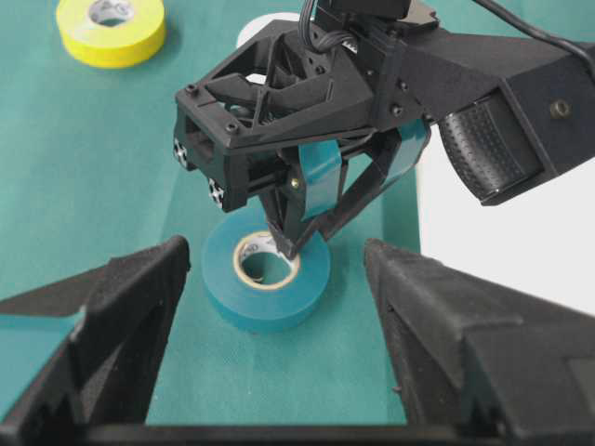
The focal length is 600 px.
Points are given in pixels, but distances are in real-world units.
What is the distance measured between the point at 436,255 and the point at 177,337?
0.485 ft

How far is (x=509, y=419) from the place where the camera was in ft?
0.26

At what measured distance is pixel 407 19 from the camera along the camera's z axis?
0.749 ft

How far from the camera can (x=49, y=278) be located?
337mm

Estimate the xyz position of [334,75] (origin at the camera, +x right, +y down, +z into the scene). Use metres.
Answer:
(0.016, -0.060, 0.232)

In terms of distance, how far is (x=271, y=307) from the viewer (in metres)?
0.32

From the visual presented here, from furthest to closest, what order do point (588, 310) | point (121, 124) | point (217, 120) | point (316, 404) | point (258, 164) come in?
point (121, 124), point (588, 310), point (316, 404), point (258, 164), point (217, 120)

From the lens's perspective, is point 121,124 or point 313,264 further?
point 121,124

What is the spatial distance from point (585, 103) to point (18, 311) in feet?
0.58

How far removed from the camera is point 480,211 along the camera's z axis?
388 mm

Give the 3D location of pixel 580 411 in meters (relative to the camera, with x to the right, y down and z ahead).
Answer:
(0.038, 0.024, 0.079)

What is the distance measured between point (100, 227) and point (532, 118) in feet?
0.84

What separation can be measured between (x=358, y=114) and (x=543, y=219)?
0.21 m

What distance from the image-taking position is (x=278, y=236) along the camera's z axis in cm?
30.9

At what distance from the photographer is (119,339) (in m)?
0.10

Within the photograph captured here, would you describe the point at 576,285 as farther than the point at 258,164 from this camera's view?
Yes

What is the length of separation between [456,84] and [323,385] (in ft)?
0.58

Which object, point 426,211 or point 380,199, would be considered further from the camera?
point 380,199

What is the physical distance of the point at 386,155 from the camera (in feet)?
0.91

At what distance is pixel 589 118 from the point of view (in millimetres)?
194

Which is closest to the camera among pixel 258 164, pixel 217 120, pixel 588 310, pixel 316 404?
pixel 217 120

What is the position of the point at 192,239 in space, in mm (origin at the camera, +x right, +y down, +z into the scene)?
(-60, 4, 359)

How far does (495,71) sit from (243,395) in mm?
202
